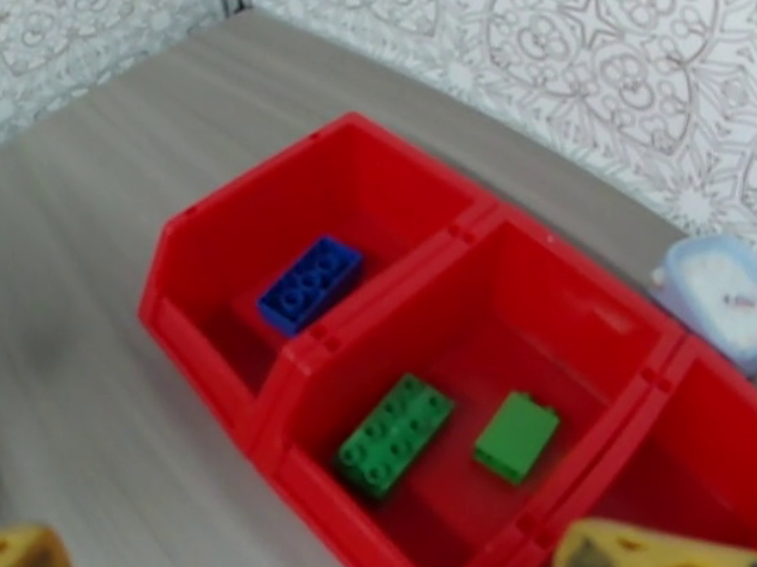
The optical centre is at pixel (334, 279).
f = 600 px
How far is the small pale-blue clock from the fingertips along the camera's axes (x right, y up, z forward)? Express x, y, z in centimeters as the signed offset from the fingertips to it. (24.0, 4.3, 20.9)
